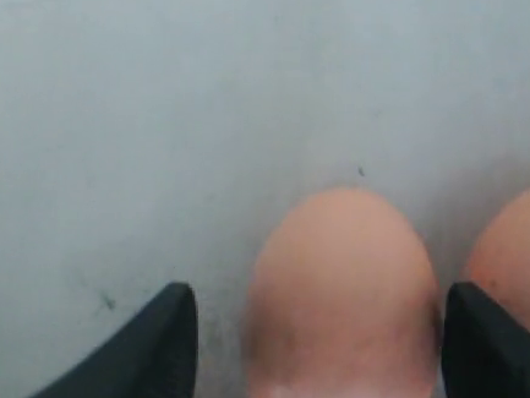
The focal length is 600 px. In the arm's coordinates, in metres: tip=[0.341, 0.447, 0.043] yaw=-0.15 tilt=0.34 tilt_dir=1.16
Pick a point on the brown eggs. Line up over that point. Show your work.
Brown eggs: at (343, 325)
Going straight down, the gripper lands at: (327, 325)
Gap right in the image ≈ 0.003 m
Gap up in the image ≈ 0.002 m
Image right, in the arm's axes = (cos(yaw), sin(yaw)) = (cos(-0.15), sin(-0.15)) = (0.989, -0.149)
Image up, in the arm's axes = (-sin(yaw), cos(yaw)) = (0.149, 0.989)
Move = gap right × image right + gap up × image up = 0.003 × (0.989, -0.149) + 0.002 × (0.149, 0.989) = (0.003, 0.002) m
Goal = tip + move = (0.341, 0.447) + (0.003, 0.002) = (0.344, 0.449) m
Distance to move = √(0.003² + 0.002²) = 0.004 m
Lined up already (within 0.02 m)? 0.004 < 0.02, so yes
